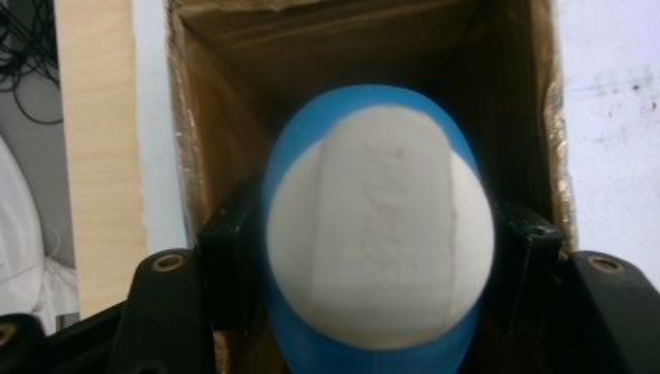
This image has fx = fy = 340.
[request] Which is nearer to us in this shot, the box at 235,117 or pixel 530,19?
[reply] pixel 530,19
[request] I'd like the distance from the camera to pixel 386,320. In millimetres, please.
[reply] 65mm
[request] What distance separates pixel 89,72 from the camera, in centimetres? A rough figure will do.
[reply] 30cm
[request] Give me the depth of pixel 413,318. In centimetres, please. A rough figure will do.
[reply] 6cm
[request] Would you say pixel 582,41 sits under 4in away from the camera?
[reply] no
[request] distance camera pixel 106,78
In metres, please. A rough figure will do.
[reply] 0.30m
